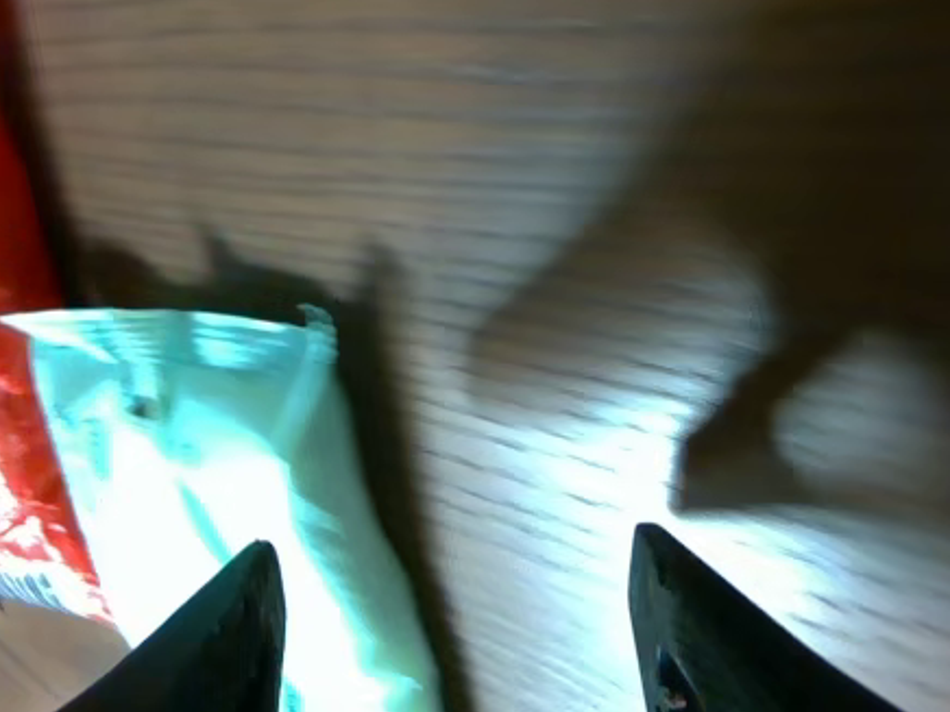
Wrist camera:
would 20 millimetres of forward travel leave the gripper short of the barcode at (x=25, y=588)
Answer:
yep
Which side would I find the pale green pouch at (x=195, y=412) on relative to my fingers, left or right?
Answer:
left
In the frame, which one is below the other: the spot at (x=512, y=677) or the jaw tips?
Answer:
the spot at (x=512, y=677)
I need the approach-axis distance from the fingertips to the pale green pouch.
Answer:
29 millimetres
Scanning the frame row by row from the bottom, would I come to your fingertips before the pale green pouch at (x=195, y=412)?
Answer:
yep
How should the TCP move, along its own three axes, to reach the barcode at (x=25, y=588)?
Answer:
97 millimetres to the left, 52 millimetres down and 53 millimetres forward
